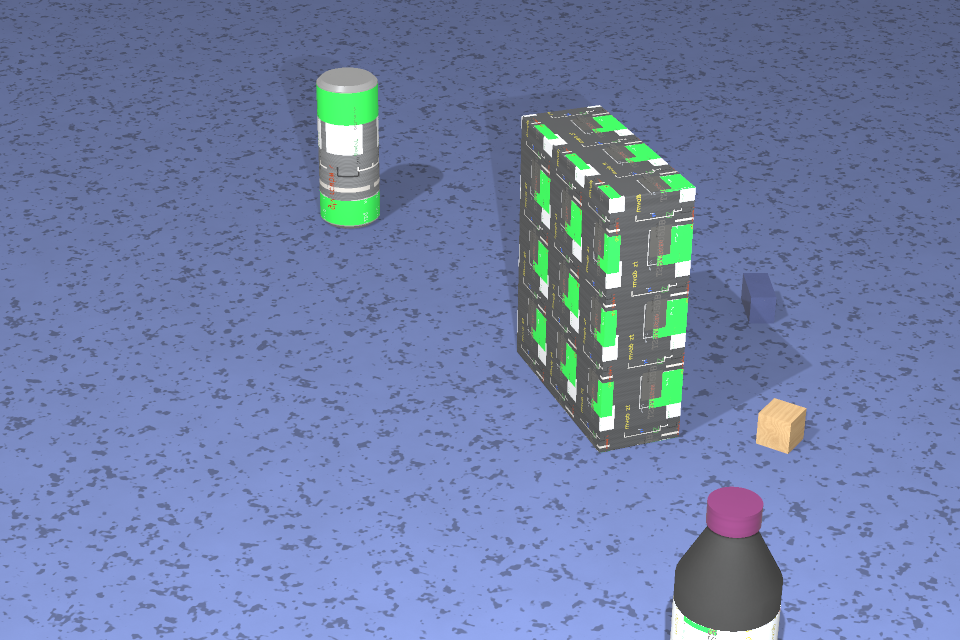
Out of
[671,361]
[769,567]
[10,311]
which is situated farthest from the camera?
[10,311]

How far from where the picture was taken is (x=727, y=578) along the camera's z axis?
1.027 meters

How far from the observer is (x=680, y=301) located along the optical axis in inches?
52.57

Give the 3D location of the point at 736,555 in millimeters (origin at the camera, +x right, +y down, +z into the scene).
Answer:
(137, 126, 1026)

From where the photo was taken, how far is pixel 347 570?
1242 mm

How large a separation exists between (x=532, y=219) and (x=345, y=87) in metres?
0.290

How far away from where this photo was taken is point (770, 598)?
1034mm

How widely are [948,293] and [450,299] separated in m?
0.415

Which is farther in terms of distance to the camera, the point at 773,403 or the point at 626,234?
the point at 773,403

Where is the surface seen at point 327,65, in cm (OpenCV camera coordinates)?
(-16.3, -27.3, 205.3)

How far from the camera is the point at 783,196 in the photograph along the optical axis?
1.765 m

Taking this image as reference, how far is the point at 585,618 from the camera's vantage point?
1.199 meters

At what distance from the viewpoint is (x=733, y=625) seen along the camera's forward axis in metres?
1.032

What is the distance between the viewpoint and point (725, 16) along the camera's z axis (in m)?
2.205

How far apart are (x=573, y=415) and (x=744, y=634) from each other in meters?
0.390

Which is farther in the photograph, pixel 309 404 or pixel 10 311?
pixel 10 311

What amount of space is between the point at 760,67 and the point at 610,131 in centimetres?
72.3

